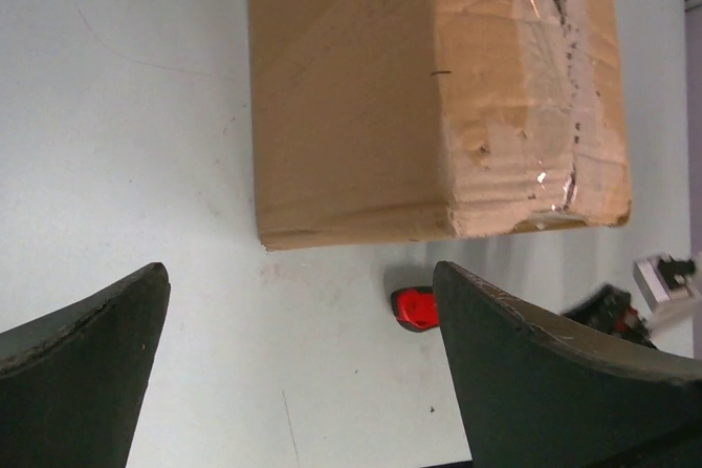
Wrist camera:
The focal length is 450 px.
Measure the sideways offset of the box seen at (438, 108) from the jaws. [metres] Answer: right: 0.053 metres
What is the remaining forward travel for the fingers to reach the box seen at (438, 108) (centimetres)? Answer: approx. 6.1 centimetres
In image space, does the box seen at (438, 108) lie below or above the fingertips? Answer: above
